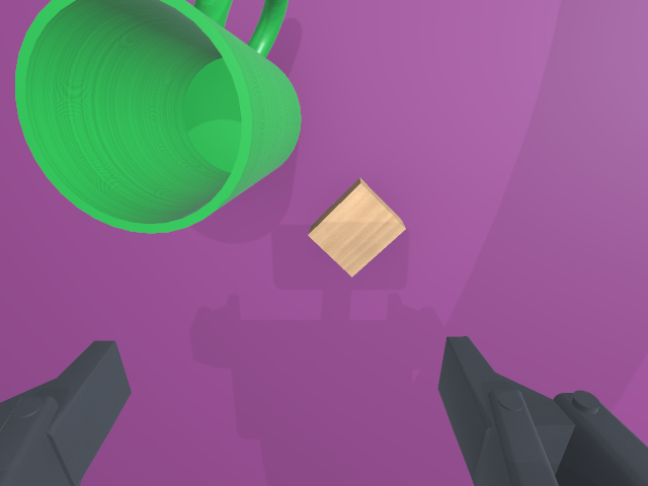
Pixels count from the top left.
- Which sits in front relative to the camera, the mug at [153, 107] or the block at [356, 228]?
- The mug.
- How far is the spot at pixel [437, 285] from where the picture was taken in cm?
- 23.7 centimeters.
- What's farther from the viewpoint: the spot at pixel [403, 299] or the spot at pixel [103, 128]?
- The spot at pixel [403, 299].
- If I'm looking through this camera, how far away is the spot at pixel [99, 289] in cm?
- 25.4 centimeters.
